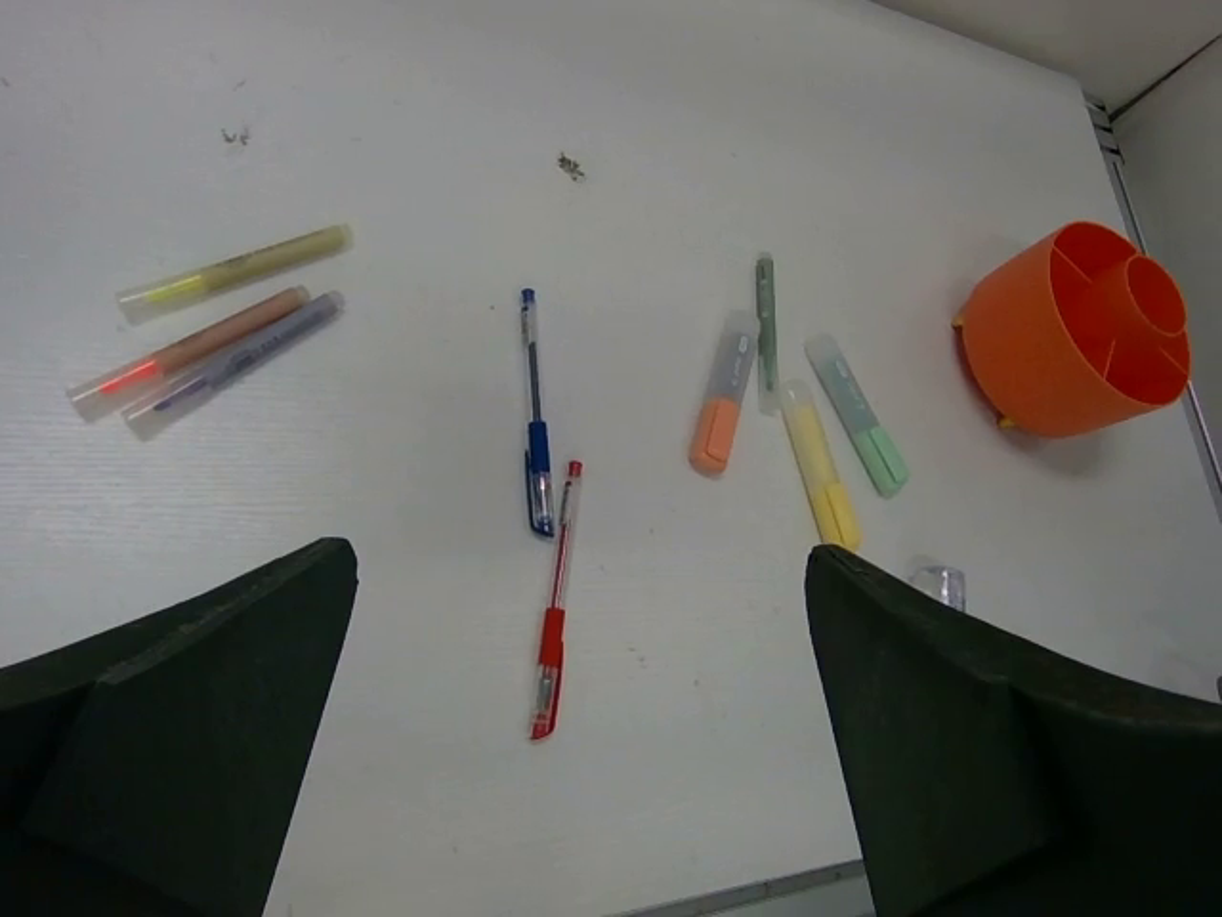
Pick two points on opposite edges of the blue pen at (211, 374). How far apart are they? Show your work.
True size ≈ 11.8 cm
Opposite edges: (131, 427), (336, 293)
Size in pixels = √((336 - 131)² + (427 - 293)²) = 245 px
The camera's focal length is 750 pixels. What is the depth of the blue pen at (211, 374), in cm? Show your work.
Depth = focal length × true size / size in pixels = 750 × 11.8 / 245 = 36.1 cm
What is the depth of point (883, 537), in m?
0.50
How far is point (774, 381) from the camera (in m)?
0.50
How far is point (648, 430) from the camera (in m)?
0.45
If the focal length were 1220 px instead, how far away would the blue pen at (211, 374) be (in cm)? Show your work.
Depth = focal length × true size / size in pixels = 1220 × 11.8 / 245 = 58.8 cm
